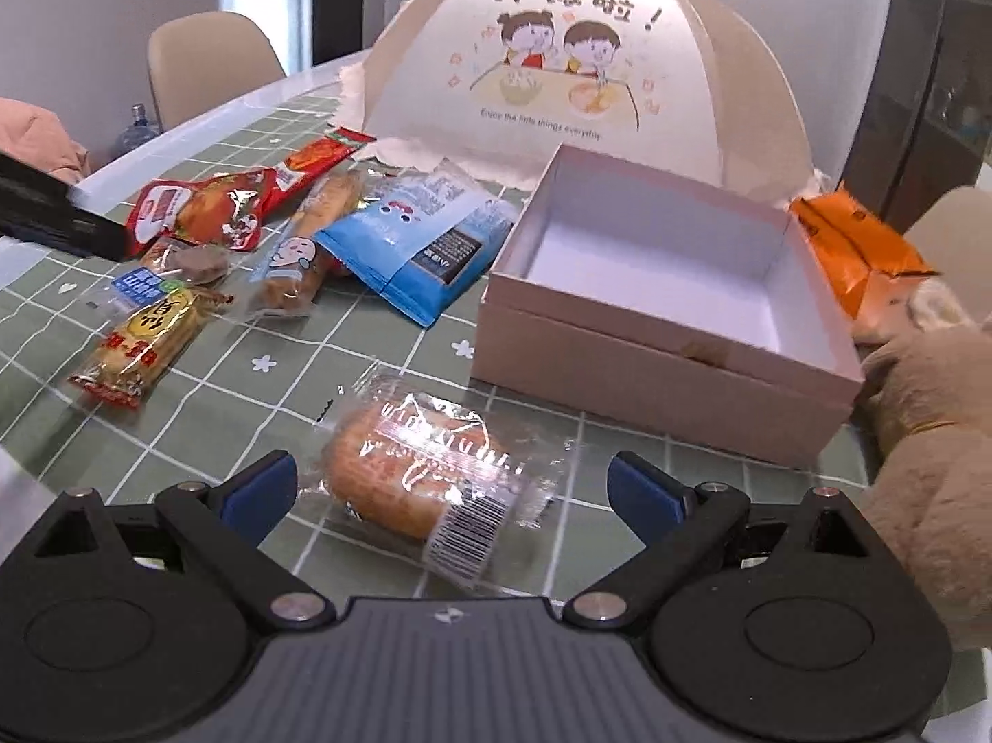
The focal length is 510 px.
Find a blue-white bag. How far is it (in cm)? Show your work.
Pixel: (436, 230)
Edges: (382, 197), (477, 277)
Span in the image = √((477 − 382)² + (277 − 197)²) = 124 px
True span ≈ 8.6 cm
Distance from the camera = focal length × true span / span in the image = 510 × 8.6 / 124 = 35.4 cm
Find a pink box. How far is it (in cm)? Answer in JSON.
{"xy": [730, 301], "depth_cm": 34.6}
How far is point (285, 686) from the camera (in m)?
0.041
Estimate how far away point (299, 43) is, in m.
2.901
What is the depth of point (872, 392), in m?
0.247
